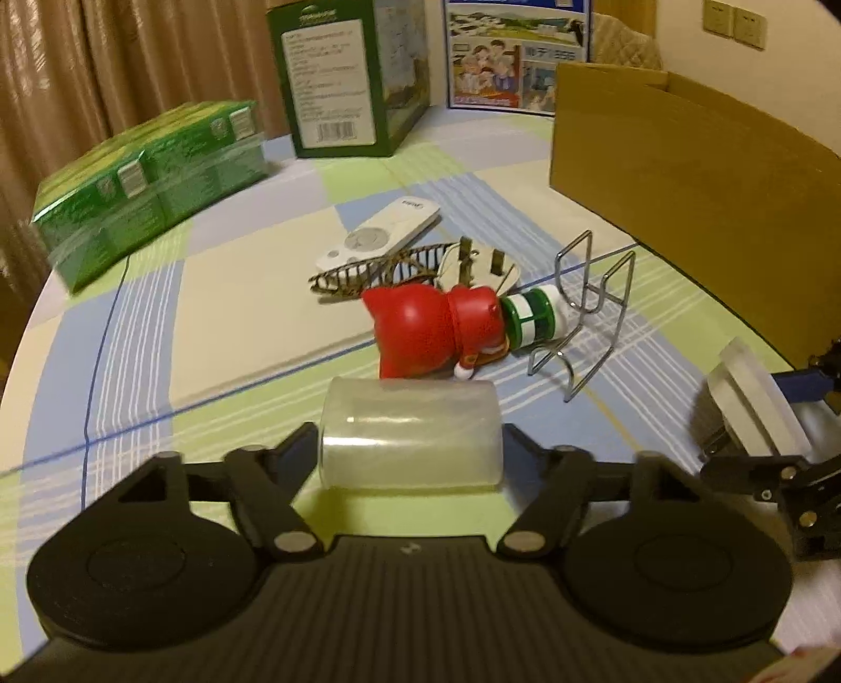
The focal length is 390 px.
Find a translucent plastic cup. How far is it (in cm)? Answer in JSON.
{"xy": [410, 436], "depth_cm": 13.9}
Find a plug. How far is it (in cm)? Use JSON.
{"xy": [479, 263], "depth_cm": 23.7}
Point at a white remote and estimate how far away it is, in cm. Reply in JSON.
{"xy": [379, 237], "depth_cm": 27.4}
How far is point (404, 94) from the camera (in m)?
0.433
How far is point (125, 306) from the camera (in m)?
0.267
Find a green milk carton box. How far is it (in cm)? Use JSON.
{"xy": [347, 79], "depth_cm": 35.4}
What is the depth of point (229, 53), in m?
0.914
